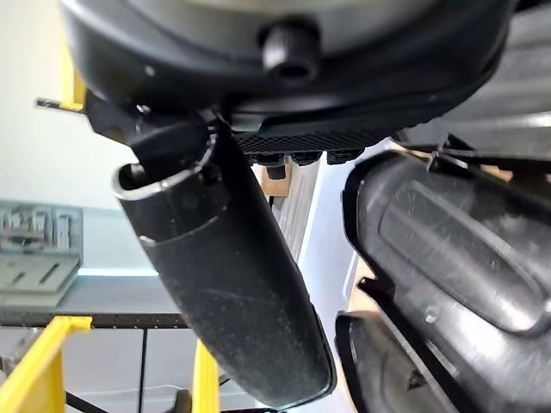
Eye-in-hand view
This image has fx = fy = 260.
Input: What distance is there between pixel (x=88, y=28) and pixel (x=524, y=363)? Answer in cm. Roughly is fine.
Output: Roughly 21 cm.
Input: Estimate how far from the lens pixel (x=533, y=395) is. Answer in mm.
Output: Its depth is about 124 mm.
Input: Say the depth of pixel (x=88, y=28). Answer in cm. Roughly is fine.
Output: About 4 cm.
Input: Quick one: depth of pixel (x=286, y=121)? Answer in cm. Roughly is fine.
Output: It's about 6 cm away.
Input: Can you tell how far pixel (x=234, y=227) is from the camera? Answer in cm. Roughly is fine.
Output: 6 cm from the camera.
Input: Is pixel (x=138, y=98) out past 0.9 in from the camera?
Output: Yes.
